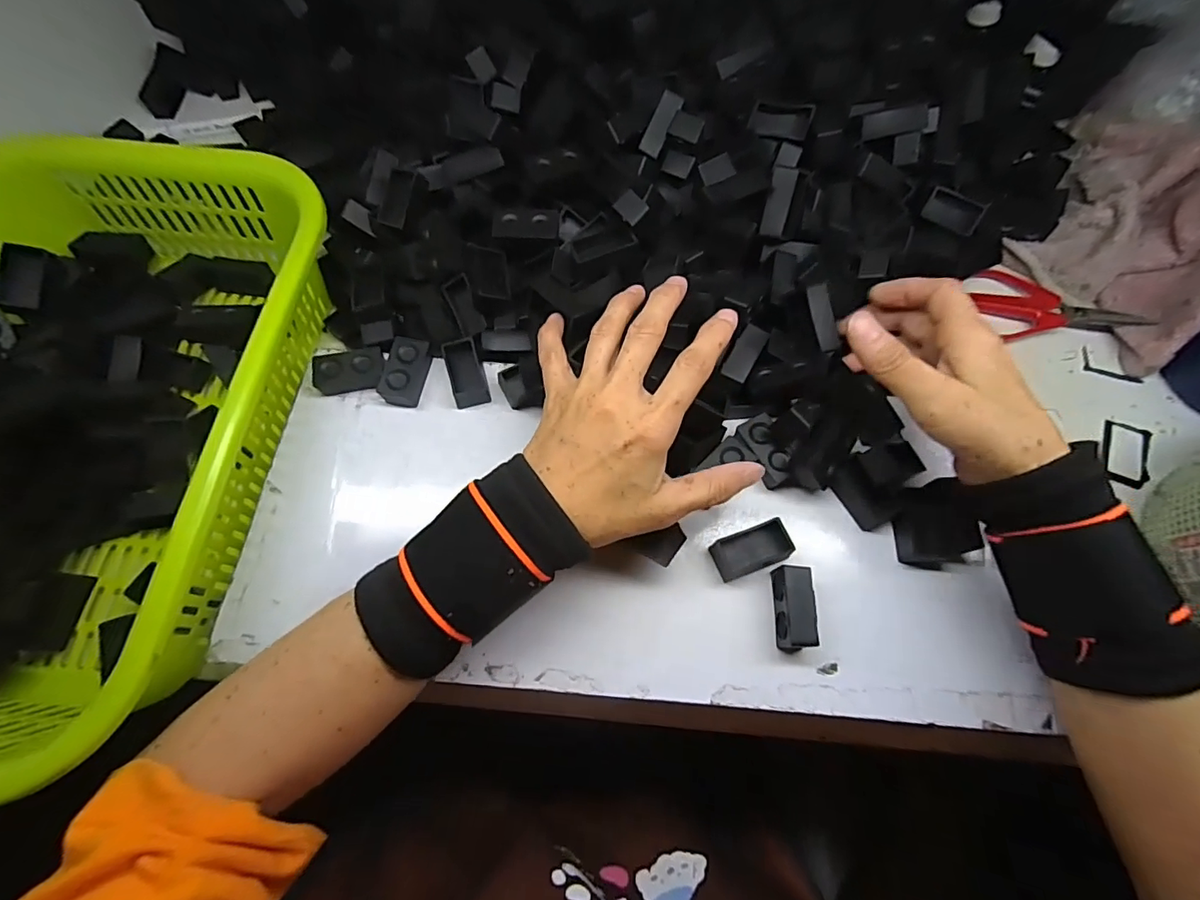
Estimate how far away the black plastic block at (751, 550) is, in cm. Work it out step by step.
Endpoints: (715, 564), (789, 535)
Actual span ≈ 4.7 cm
Span in the image = √((789 - 715)² + (564 - 535)²) = 79 px
Focal length ≈ 510 px
Depth = focal length · actual span / span in the image = 510 · 4.7 / 79 = 30.3 cm
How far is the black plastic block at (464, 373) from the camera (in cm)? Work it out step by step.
Endpoints: (457, 340), (475, 407)
Actual span ≈ 4.5 cm
Span in the image = √((475 - 457)² + (407 - 340)²) = 69 px
Depth = focal length · actual span / span in the image = 510 · 4.5 / 69 = 33.3 cm
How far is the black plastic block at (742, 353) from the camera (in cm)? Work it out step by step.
Endpoints: (759, 327), (729, 379)
Actual span ≈ 3.7 cm
Span in the image = √((759 - 729)² + (379 - 327)²) = 60 px
Depth = focal length · actual span / span in the image = 510 · 3.7 / 60 = 31.4 cm
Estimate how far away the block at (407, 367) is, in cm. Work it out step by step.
Endpoints: (416, 339), (394, 405)
Actual span ≈ 4.6 cm
Span in the image = √((416 - 394)² + (405 - 339)²) = 70 px
Depth = focal length · actual span / span in the image = 510 · 4.6 / 70 = 33.5 cm
